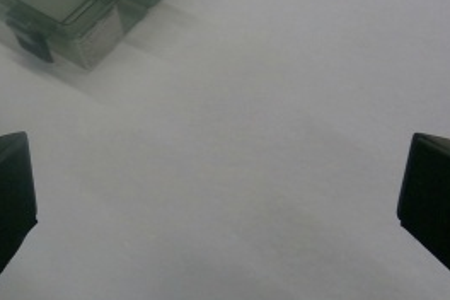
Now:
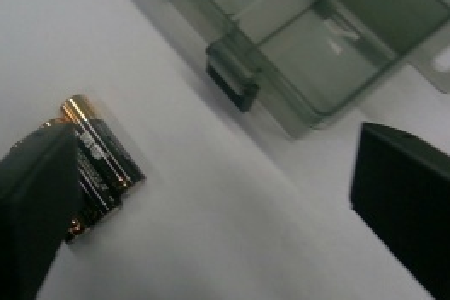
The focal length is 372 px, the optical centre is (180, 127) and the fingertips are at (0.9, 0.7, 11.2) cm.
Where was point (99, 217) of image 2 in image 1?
out of view
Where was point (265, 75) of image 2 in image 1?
[36, 21]
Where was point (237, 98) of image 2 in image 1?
[35, 49]
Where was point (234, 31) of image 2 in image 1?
[17, 4]
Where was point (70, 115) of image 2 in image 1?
out of view
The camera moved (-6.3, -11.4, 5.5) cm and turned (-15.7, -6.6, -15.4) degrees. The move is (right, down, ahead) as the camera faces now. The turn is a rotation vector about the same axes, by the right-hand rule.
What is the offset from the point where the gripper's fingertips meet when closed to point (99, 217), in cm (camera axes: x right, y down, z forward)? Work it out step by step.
Same point in image 1: out of view, so can't triangulate
Depth ≈ 15.1 cm
Right of the camera = (x - centre x) * depth / focal length = (99 - 180) * 15.1 / 372 = -3.3 cm
Down from the camera = (y - centre y) * depth / focal length = (217 - 127) * 15.1 / 372 = 3.7 cm
Offset = (right, down, depth) - fingertips = (-3.3, 3.7, 15.1) - (0.9, 0.7, 11.2) = (-4.2, 3.0, 3.9) cm
Between the fingers? no
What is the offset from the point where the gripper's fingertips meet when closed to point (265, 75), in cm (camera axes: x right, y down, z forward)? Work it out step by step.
Same point in image 1: (36, 21)
Lens distortion: small
Corrected for the turn = (36, 21) rotated by (15.7, 6.6, 15.4) degrees = (117, -129)
Shift in y = -129 - 75 = -204 px
Pixels from centre = -129 - 127 = -256 px
Depth = (focal length * move down - pixels from centre * move ahead) / shift = (372 * (-11.4) - (-256) * 5.5) / (-204) = (-4240.8 - (-1408)) / (-204) = -2832.8 / (-204) = 13.9 cm
Right of the camera = (x - centre x) * depth / focal length = (265 - 180) * 13.9 / 372 = 3.2 cm
Down from the camera = (y - centre y) * depth / focal length = (75 - 127) * 13.9 / 372 = -1.9 cm
Offset = (right, down, depth) - fingertips = (3.2, -1.9, 13.9) - (0.9, 0.7, 11.2) = (2.3, -2.6, 2.7) cm
Between the fingers? no
